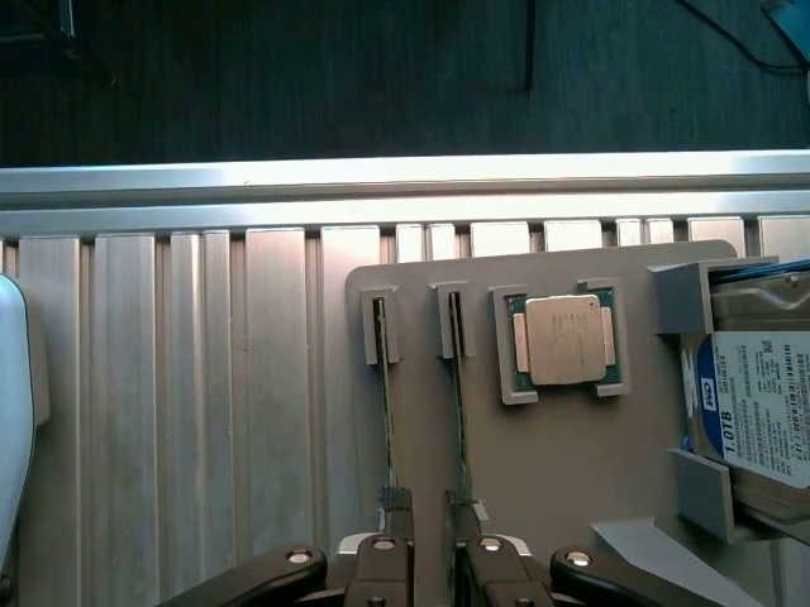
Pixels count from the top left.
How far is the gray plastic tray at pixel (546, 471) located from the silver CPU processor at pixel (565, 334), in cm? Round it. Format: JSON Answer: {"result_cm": 7}
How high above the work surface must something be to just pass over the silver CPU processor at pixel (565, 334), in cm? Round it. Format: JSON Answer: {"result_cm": 2}
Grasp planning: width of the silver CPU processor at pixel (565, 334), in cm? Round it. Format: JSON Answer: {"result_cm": 4}
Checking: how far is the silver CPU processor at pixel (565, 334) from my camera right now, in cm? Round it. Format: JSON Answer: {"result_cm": 24}
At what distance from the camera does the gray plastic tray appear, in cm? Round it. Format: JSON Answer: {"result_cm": 25}
